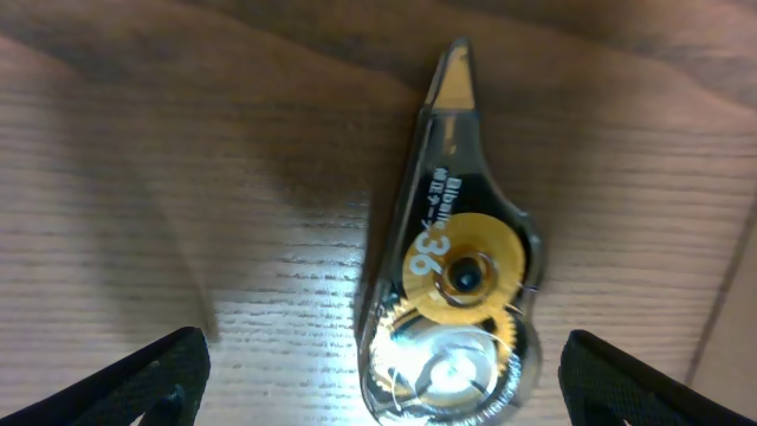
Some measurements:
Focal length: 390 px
Up/down (gripper camera) from the gripper axis to the correction tape at <455, 260>	Up.
left or right from the gripper to the correction tape at <455, 260>	Right.
